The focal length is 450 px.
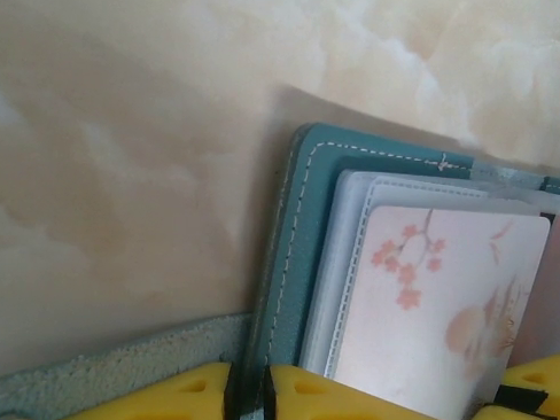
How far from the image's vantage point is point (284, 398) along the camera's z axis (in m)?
0.073

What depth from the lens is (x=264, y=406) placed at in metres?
0.089

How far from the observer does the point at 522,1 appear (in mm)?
124

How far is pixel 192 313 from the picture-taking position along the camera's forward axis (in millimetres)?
86

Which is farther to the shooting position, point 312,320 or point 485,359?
point 485,359

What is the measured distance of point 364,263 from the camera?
3.73 inches

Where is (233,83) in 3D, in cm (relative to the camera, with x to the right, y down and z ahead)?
(-0.8, -2.3, 8.1)

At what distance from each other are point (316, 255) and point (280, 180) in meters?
0.017

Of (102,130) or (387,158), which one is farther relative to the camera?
(387,158)

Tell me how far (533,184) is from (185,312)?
0.119 meters

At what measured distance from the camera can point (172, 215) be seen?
3.13 inches

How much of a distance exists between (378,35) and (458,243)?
0.165 feet

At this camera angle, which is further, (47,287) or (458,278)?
(458,278)

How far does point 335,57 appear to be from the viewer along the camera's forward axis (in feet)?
0.304

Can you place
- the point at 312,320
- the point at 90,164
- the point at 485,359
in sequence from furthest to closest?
the point at 485,359 → the point at 312,320 → the point at 90,164

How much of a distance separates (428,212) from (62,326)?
76 mm

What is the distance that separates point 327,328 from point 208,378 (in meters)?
0.028

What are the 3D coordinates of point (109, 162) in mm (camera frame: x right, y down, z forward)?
(-27, -8, 71)

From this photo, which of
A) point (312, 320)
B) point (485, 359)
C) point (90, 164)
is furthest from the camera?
point (485, 359)

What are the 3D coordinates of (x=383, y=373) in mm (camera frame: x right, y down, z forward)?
(24, 38, 107)

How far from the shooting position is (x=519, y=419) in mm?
115

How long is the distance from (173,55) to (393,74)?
0.052m

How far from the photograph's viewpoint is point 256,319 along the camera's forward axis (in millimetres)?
90
